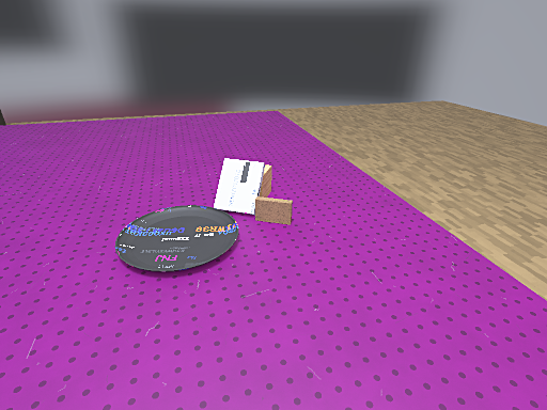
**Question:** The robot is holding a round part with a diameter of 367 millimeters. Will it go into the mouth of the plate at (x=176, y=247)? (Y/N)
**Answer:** N

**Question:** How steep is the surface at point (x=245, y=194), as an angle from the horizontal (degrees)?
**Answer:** approximately 50°

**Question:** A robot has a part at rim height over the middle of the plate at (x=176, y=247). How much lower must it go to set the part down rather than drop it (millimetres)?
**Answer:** approximately 10 millimeters

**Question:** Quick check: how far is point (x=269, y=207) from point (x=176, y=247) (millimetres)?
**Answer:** approximately 154 millimeters

